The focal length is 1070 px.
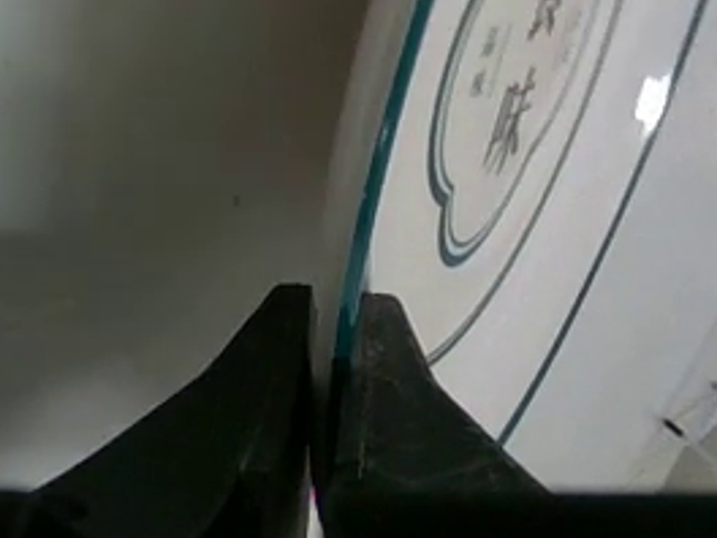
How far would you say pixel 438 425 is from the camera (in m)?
0.096

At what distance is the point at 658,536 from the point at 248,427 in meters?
0.064

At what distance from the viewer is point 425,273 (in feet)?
0.672

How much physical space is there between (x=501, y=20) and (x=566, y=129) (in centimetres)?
6.8

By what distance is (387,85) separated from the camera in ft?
0.422

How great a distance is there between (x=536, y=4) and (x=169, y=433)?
0.124m

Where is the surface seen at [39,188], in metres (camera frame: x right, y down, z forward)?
(-0.035, -0.009, 0.118)

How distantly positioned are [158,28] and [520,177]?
0.407 ft

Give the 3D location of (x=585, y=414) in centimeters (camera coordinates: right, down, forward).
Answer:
(9.7, 6.2, 45.9)

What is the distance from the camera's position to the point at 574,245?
301 mm

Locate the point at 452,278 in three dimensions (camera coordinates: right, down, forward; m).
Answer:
(0.019, 0.002, 0.221)

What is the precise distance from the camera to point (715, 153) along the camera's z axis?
0.420m

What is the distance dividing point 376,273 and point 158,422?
0.284ft

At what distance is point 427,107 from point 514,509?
0.138 metres

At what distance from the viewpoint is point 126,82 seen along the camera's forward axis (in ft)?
0.395

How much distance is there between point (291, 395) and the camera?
0.344ft

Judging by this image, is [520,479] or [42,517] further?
[520,479]

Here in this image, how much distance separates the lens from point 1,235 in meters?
0.117

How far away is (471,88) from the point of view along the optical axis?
182 millimetres
